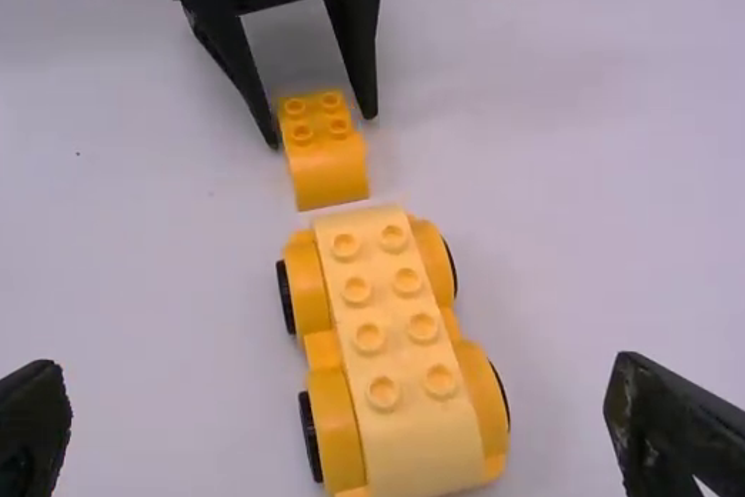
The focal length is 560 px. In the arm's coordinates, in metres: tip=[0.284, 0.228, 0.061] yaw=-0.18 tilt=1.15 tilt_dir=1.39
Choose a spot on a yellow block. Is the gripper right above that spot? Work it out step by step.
Yellow block: pixel (421, 444)
Spot straight below the gripper: (332, 485)
Error right in the image ≈ 0.024 m
Error up in the image ≈ 0.007 m
Image right, in the arm's axes = (cos(yaw), sin(yaw)) = (cos(-0.18), sin(-0.18)) = (0.984, -0.179)
Image up, in the arm's axes = (-sin(yaw), cos(yaw)) = (0.179, 0.984)
Move = error right × image right + error up × image up = 0.024 × (0.984, -0.179) + 0.007 × (0.179, 0.984) = (0.025, 0.003) m
Target = tip + move = (0.284, 0.228) + (0.025, 0.003) = (0.309, 0.231) m
Length of the move = √(0.025² + 0.003²) = 0.025 m
Lined up (within 0.02 m)? 0.025 ≥ 0.02, so no
